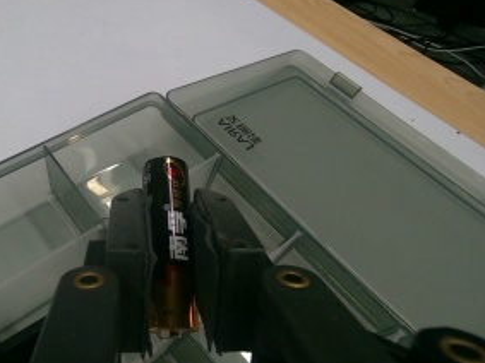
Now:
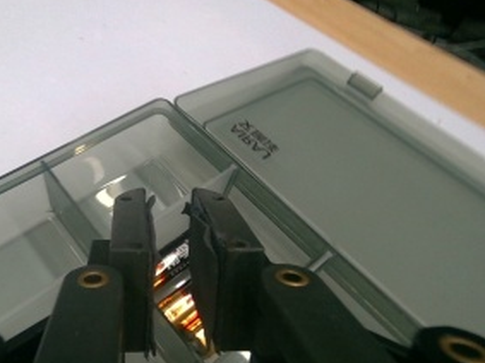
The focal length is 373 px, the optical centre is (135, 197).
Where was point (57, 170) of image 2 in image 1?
[58, 155]
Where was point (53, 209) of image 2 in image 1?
[53, 192]
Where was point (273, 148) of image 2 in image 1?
[256, 140]
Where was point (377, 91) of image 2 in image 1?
[357, 91]
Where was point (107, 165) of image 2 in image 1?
[101, 153]
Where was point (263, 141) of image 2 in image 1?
[247, 134]
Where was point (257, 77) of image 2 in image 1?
[245, 75]
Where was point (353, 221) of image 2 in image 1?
[328, 209]
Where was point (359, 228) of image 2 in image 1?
[332, 215]
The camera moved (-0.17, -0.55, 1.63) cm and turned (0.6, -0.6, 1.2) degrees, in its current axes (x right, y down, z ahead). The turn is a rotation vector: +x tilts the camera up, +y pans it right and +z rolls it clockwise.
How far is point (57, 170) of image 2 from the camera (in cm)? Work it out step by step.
In image 1: (58, 155)
Lens distortion: small
Without the rotation = (58, 155) rotated by (-0.6, 0.6, -1.2) degrees = (61, 161)
Parallax in y = 161 - 170 = -9 px, too small to triangulate
Depth ≈ 15.9 cm
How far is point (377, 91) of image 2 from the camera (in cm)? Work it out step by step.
In image 1: (357, 91)
Lens distortion: small
Without the rotation = (357, 91) rotated by (-0.6, 0.6, -1.2) degrees = (359, 90)
Parallax in x = 359 - 377 = -18 px
Pixels from centre = 359 - 135 = 224 px
Depth = (focal length * move right - pixels from centre * move ahead) / parallax = (373 * (-0.17) - 224 * 1.63) / (-18) = (-63.41 - 365.12) / (-18) = -428.53 / (-18) = 23.8 cm
